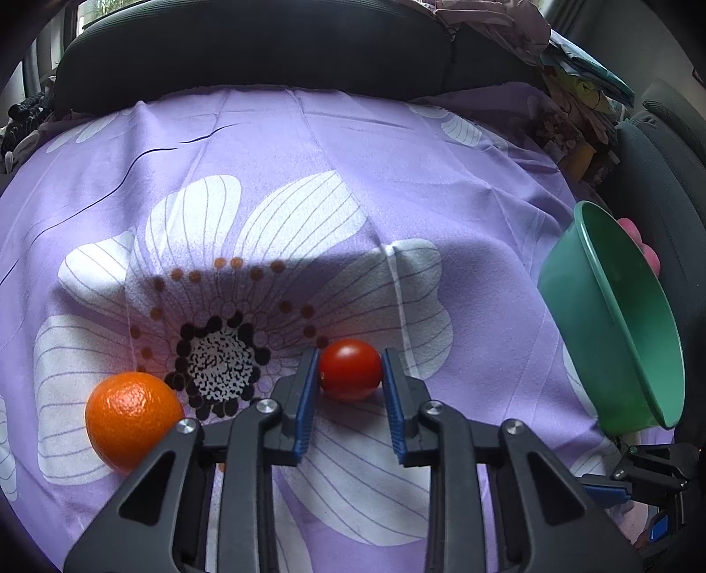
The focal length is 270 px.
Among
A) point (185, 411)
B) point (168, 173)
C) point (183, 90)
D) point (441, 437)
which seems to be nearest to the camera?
point (441, 437)

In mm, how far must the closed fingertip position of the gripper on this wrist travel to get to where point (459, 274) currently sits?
74

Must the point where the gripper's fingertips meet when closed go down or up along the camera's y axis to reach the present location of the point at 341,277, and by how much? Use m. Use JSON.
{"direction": "up", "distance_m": 0.040}

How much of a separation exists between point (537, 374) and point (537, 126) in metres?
0.56

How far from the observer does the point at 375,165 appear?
0.22m

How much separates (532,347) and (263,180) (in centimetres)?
19.7

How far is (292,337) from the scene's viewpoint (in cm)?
12.0

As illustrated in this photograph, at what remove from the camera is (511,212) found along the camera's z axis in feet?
0.72

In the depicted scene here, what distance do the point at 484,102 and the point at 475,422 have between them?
537mm

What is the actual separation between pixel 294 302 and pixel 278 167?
11.1 centimetres

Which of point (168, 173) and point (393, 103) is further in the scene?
point (393, 103)

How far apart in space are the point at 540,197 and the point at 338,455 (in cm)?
32.7

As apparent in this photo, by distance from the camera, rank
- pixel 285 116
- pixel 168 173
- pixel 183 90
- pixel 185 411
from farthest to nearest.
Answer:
pixel 183 90 > pixel 285 116 > pixel 168 173 > pixel 185 411

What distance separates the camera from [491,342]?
13.6 centimetres

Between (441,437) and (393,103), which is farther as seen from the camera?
(393,103)

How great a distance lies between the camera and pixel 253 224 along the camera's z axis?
5.04 inches

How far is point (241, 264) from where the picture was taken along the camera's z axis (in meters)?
0.11

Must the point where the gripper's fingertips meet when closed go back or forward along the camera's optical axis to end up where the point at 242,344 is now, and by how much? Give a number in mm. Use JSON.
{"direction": "back", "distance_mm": 19}

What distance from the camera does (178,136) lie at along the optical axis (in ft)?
0.61

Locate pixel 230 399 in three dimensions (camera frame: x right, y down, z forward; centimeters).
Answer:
(-5.6, 5.0, 10.6)

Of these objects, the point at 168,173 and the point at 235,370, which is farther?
the point at 168,173

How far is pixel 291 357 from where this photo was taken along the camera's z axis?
121 millimetres

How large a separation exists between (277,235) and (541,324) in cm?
15.7

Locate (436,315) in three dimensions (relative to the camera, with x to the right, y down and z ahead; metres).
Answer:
(0.043, 0.014, 0.137)

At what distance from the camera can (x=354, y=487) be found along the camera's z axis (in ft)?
0.32

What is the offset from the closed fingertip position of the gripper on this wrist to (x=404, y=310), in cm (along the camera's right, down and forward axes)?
(2.5, -2.4, 0.2)

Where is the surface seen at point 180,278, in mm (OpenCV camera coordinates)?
(-75, -4, 100)
